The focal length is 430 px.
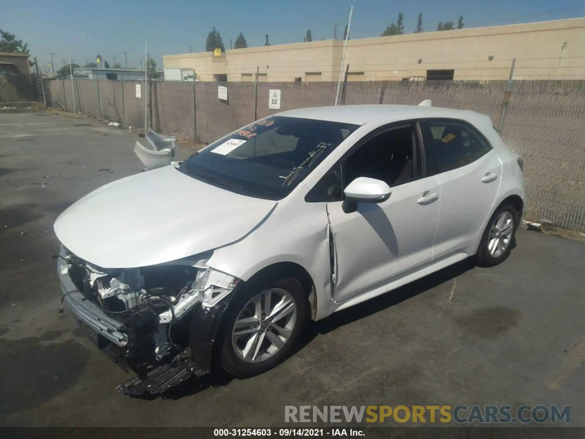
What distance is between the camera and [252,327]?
9.52 feet

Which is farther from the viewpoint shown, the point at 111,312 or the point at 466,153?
the point at 466,153

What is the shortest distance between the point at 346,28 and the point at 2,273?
7566 mm

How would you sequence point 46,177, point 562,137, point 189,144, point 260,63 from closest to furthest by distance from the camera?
point 562,137 < point 46,177 < point 189,144 < point 260,63

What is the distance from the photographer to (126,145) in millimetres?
13641

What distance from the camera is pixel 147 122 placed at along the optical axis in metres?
17.1

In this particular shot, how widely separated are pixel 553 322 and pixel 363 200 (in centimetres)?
224

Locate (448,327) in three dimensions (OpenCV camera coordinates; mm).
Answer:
(1347, 936, 3738)

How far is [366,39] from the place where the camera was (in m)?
35.7

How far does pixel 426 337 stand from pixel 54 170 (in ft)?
30.6

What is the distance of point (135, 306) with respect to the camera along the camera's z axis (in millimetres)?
2570

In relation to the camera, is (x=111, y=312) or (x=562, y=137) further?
(x=562, y=137)

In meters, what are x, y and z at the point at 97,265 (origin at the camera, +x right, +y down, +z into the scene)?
(-1.16, 0.27, 2.59)

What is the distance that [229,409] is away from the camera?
2.76 m

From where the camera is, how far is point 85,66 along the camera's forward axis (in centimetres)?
6931

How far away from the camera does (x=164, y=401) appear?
9.25 feet

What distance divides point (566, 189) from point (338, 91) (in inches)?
173

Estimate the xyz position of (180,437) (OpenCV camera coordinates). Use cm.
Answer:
(-66, 128, 254)

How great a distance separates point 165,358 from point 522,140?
590 cm

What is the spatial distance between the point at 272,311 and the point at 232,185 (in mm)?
1014

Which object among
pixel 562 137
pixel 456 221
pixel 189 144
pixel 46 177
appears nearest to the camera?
pixel 456 221

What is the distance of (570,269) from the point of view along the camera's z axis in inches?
196
